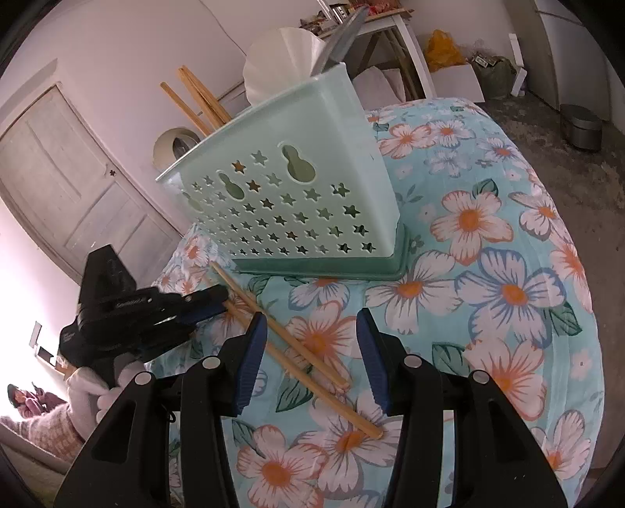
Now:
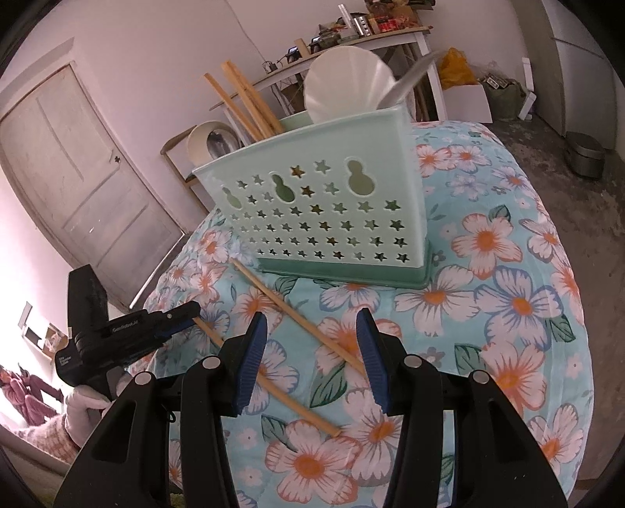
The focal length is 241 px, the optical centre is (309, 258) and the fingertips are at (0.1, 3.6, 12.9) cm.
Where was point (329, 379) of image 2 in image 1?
[296, 383]
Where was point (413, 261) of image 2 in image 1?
[380, 249]
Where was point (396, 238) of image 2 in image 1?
[355, 226]
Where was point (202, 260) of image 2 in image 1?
[185, 266]
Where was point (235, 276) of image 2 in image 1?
[213, 279]
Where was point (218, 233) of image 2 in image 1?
[200, 237]
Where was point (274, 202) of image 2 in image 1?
[229, 201]
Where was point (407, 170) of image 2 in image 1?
[347, 147]
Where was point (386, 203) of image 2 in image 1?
[332, 187]
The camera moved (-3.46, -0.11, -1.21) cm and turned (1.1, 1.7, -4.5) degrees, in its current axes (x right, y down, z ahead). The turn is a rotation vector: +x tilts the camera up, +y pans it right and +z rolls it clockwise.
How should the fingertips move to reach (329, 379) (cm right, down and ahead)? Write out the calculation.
Match in image 1: (296, 383)
Lens distortion: too large to triangulate
Estimated depth ~ 15.7 cm
Right of the camera ~ 1.5 cm
Down from the camera ~ 8.7 cm
From the fingertips = (right, down, depth) - fingertips = (1.5, 8.7, 15.7) - (0.1, 3.6, 12.9) = (1.4, 5.1, 2.8) cm
If I closed now, would that point be between the fingertips? no
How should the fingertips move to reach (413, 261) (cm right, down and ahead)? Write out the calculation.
Match in image 1: (380, 249)
Lens distortion: too large to triangulate
Estimated depth ~ 16.7 cm
Right of the camera ~ 7.8 cm
Down from the camera ~ 0.2 cm
From the fingertips = (right, down, depth) - fingertips = (7.8, 0.2, 16.7) - (0.1, 3.6, 12.9) = (7.7, -3.4, 3.8) cm
If I closed now, would that point be between the fingertips? no
